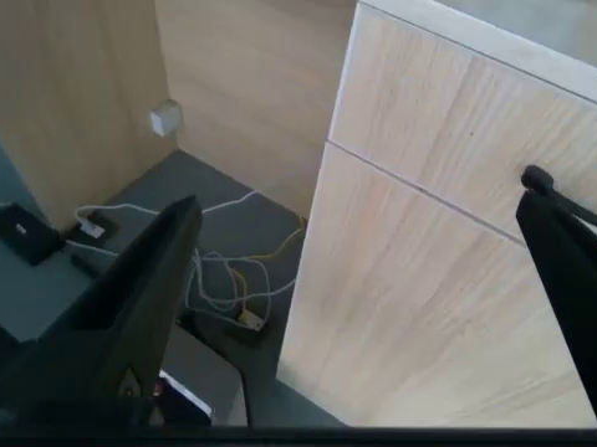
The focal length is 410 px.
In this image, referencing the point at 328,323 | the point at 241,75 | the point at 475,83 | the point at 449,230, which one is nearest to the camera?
the point at 475,83

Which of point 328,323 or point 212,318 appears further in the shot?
point 212,318

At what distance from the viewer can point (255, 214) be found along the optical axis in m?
1.282

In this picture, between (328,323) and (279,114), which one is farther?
(279,114)

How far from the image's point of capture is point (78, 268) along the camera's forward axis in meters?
1.230

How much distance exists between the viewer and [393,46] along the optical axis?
285 mm

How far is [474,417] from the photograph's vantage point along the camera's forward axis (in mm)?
719

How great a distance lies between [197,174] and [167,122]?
7.66 inches

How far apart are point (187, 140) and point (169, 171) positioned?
174 millimetres

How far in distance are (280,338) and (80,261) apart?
0.633 metres

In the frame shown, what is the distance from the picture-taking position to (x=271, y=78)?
3.463 feet

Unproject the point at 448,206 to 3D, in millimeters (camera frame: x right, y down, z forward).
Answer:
(143, -16, 374)

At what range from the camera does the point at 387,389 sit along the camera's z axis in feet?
2.690

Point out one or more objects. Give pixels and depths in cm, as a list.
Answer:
- drawer fronts [460, 248]: 40.7 cm

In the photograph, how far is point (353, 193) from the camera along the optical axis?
0.431 meters

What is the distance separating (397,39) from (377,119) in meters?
0.075

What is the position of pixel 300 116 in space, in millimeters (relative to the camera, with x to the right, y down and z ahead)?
(7, -289, 1093)

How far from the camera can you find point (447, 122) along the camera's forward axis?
0.308 m
